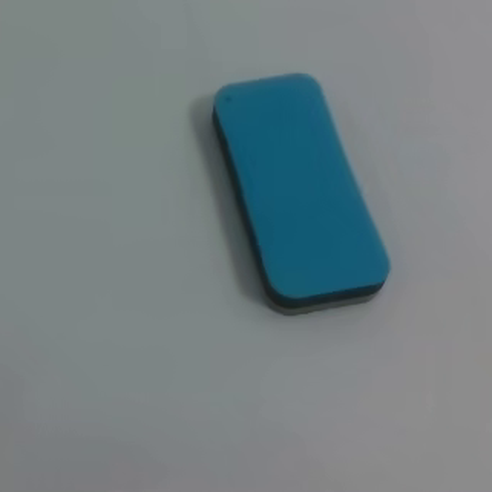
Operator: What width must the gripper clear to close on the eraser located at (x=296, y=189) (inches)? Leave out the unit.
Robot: 2.0
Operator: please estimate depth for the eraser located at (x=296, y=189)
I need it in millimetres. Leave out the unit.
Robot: 396
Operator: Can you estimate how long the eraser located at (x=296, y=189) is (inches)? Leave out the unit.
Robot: 4.2
